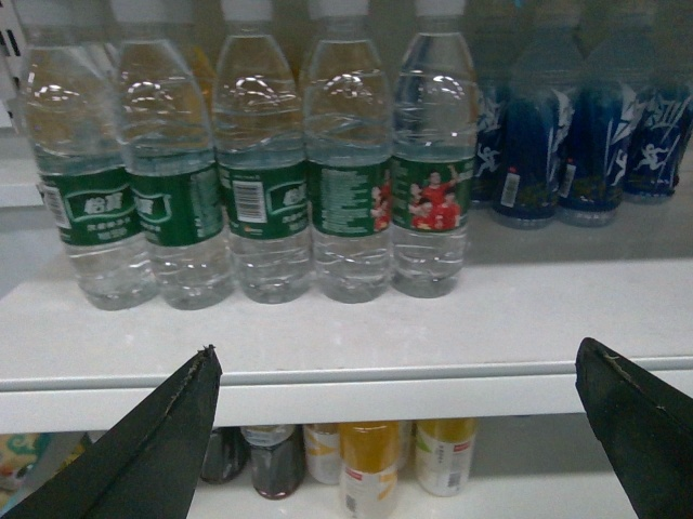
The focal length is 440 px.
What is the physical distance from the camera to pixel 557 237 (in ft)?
1.534

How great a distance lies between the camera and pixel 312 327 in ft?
1.087

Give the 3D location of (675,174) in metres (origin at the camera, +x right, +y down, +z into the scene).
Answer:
(0.382, -0.117, 0.518)

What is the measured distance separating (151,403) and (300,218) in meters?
0.261

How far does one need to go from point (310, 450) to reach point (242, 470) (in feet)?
0.359

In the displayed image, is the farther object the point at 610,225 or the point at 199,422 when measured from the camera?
the point at 610,225

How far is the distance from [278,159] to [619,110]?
34.3 centimetres

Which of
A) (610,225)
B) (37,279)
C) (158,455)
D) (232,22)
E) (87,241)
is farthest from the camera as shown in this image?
(610,225)

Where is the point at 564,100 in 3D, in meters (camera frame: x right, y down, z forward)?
(0.201, -0.167, 0.419)

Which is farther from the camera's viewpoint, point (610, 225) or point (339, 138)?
point (610, 225)

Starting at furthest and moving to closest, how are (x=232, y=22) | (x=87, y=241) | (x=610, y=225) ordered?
(x=610, y=225) > (x=87, y=241) > (x=232, y=22)

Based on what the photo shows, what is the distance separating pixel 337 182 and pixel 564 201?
1.011 feet

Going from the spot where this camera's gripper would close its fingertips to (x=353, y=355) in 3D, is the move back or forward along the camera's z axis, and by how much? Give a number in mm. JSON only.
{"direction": "forward", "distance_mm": 204}

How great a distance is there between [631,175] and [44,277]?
655mm

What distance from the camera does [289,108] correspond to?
0.291 metres

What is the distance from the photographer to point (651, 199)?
53.1cm

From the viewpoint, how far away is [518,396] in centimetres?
29.6

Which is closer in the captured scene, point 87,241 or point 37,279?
point 87,241

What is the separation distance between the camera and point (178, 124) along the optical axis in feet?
0.942

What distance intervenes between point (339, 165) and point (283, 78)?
68mm

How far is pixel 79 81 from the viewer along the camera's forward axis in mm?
283

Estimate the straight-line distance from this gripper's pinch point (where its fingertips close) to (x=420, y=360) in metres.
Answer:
0.205

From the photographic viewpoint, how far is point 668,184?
1.706 ft

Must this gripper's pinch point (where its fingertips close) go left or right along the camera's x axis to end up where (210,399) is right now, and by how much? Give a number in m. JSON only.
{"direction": "left", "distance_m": 0.041}

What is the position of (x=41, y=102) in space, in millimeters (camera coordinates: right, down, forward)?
(-206, -111, 280)

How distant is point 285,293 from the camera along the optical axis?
0.357 meters

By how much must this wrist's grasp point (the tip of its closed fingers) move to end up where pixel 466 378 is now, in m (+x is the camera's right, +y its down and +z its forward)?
(0.064, 0.050, 0.192)
